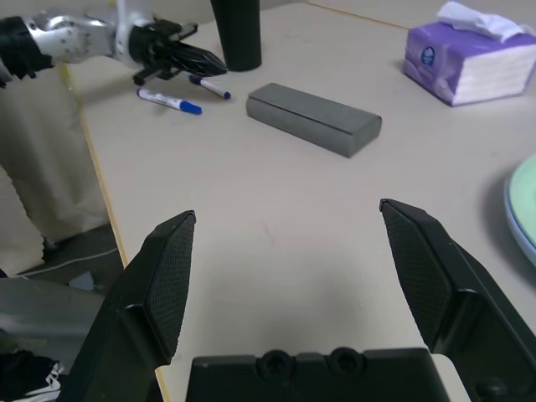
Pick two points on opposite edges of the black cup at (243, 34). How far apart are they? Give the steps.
Physical span ≈ 6.4 cm
Endpoints: (219, 35), (260, 34)
Span in the image = √((260 - 219)² + (35 - 34)²) = 41 px
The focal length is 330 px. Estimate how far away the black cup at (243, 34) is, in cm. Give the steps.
Distance from the camera = focal length · physical span / span in the image = 330 · 6.4 / 41 = 51.5 cm
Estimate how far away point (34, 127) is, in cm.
104.0
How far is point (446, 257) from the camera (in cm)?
8.7
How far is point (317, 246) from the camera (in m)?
0.256
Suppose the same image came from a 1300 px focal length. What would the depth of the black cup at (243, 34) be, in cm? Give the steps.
Distance from the camera = focal length · physical span / span in the image = 1300 · 6.4 / 41 = 202.9 cm
